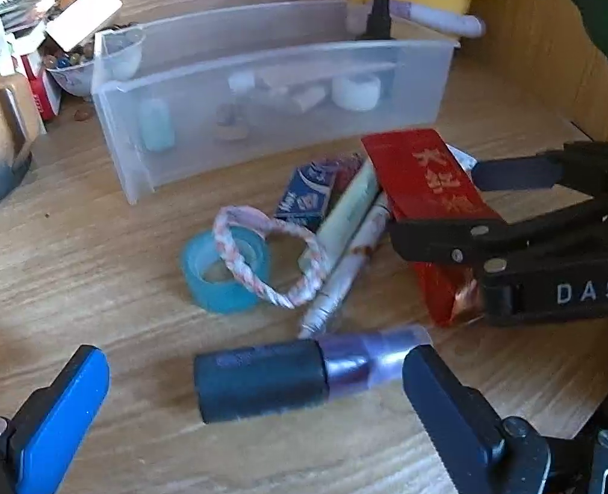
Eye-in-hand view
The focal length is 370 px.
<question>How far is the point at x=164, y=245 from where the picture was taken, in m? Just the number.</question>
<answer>0.187</answer>
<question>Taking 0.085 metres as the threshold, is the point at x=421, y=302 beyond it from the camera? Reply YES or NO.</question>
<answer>YES.</answer>
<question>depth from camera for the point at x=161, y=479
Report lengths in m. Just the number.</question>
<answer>0.108</answer>
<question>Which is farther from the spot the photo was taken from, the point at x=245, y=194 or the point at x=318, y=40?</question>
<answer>point at x=318, y=40</answer>
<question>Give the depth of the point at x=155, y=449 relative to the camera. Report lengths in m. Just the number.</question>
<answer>0.116</answer>
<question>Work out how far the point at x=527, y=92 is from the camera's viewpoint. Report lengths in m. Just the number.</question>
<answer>0.376</answer>
